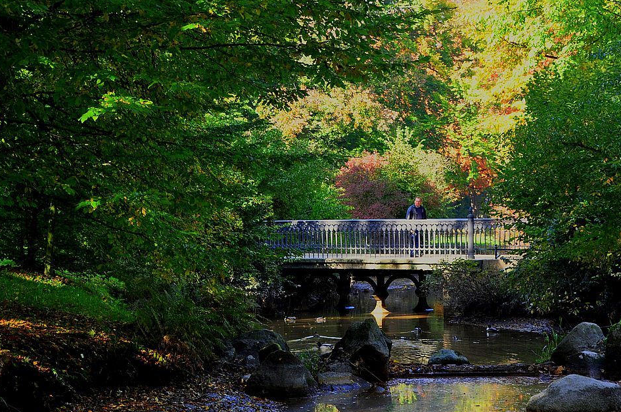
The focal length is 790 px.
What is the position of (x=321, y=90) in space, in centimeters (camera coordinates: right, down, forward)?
(42, -453, 3097)

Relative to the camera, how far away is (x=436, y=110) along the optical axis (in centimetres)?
4001

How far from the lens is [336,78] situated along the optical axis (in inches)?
306

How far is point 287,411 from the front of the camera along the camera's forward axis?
961 cm

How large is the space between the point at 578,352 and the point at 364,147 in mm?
24407

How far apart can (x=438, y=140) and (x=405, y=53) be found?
15.1 ft

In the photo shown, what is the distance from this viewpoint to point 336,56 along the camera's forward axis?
7546 millimetres

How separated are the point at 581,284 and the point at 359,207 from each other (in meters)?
15.0

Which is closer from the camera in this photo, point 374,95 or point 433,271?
point 433,271

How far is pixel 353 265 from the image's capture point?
2392 cm

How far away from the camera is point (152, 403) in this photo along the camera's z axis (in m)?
8.88

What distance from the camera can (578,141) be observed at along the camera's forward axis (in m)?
11.9

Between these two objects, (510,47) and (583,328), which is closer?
(583,328)

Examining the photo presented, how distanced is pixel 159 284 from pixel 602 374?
687 centimetres

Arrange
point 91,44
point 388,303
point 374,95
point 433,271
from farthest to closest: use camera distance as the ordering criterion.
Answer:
point 374,95 > point 388,303 > point 433,271 > point 91,44

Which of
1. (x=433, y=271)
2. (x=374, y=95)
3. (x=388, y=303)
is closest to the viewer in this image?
(x=433, y=271)

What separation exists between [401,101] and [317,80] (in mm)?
32724

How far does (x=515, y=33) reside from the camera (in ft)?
74.0

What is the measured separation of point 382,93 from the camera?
121ft

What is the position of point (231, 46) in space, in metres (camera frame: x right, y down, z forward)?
(-0.71, -1.43, 7.13)

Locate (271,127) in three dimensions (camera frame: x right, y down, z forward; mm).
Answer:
(-1345, -2695, 27057)

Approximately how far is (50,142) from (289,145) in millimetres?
22070

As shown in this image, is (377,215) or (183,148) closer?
(183,148)
